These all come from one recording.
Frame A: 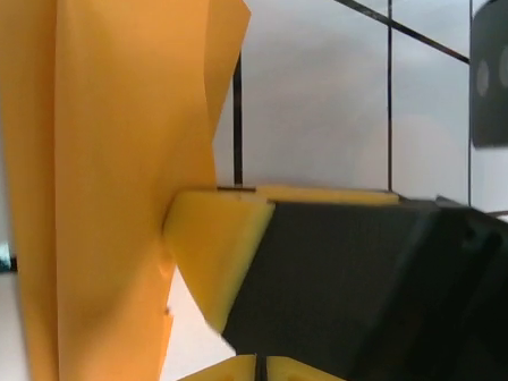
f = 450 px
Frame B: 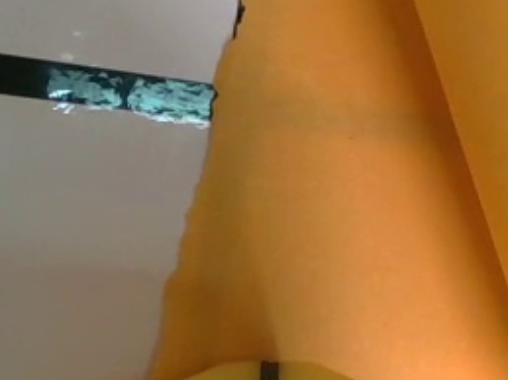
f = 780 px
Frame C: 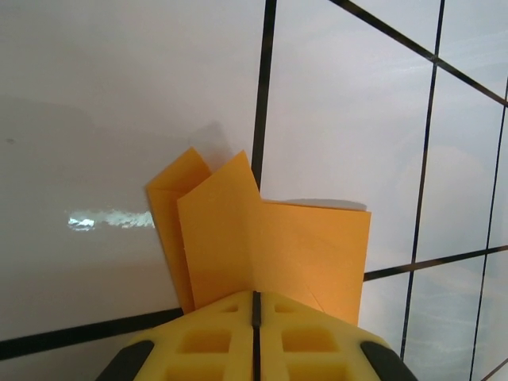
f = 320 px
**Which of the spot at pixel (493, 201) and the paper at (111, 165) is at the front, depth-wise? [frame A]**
the paper at (111, 165)

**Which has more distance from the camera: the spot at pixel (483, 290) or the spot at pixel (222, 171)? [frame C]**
the spot at pixel (483, 290)

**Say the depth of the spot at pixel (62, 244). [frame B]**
3.3 inches

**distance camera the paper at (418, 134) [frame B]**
3.8 inches

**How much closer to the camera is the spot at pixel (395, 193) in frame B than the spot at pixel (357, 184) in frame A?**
4.2 inches

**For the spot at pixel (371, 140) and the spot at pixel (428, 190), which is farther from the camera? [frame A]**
the spot at pixel (428, 190)

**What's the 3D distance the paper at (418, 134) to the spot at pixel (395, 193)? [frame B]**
0.3 inches

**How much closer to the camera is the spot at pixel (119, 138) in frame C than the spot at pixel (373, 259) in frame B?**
1.1 inches

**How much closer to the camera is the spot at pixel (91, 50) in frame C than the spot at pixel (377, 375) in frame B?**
1.5 inches

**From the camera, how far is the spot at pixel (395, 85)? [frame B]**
3.7 inches

